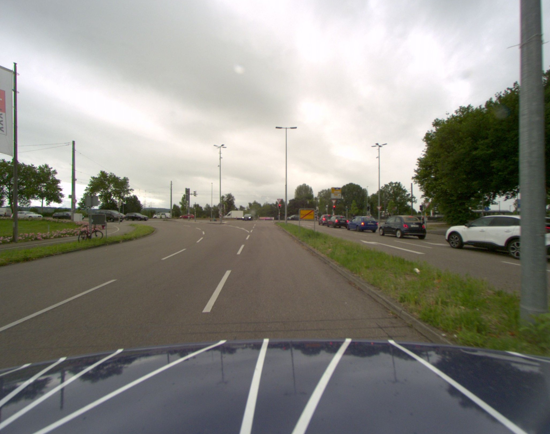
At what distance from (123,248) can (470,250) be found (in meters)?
17.6

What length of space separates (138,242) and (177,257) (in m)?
8.18

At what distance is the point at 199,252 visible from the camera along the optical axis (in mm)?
11518

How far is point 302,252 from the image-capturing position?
34.5ft

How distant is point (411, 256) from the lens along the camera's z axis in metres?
9.09

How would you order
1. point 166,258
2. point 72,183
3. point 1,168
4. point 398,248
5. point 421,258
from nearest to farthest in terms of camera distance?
point 421,258 → point 166,258 → point 398,248 → point 72,183 → point 1,168

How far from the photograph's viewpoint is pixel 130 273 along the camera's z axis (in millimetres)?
7438

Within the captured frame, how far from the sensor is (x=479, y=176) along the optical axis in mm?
20837

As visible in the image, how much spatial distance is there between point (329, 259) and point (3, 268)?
11.5 metres

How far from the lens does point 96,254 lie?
1141 cm

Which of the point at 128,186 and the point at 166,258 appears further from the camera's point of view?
the point at 128,186

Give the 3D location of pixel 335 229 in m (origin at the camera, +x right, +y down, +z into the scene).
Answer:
(6.33, 1.32, 25.77)

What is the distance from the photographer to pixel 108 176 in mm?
73529

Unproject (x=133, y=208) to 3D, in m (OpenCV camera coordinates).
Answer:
(-44.85, -2.73, 75.36)

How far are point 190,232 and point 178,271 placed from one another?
16849 millimetres

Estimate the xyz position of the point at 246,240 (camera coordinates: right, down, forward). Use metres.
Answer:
(-1.90, 1.55, 15.75)

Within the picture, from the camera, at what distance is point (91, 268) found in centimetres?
824

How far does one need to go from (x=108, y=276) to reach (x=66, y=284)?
3.31ft

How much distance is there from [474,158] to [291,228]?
14.1 metres

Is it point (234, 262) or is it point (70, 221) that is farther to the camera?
point (70, 221)

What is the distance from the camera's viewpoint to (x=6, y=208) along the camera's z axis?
64.6 metres

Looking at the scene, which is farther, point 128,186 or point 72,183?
point 128,186

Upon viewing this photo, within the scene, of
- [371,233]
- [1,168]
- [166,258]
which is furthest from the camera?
[1,168]
